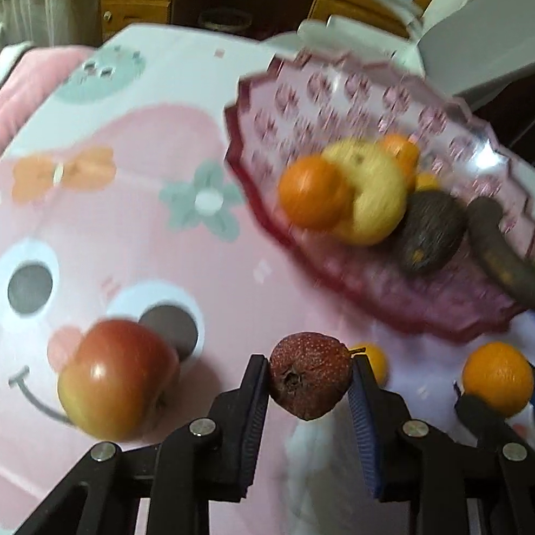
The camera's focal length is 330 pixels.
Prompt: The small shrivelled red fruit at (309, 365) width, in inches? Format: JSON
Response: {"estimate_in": 1.0}

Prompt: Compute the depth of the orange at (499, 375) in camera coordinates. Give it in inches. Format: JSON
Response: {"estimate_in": 5.0}

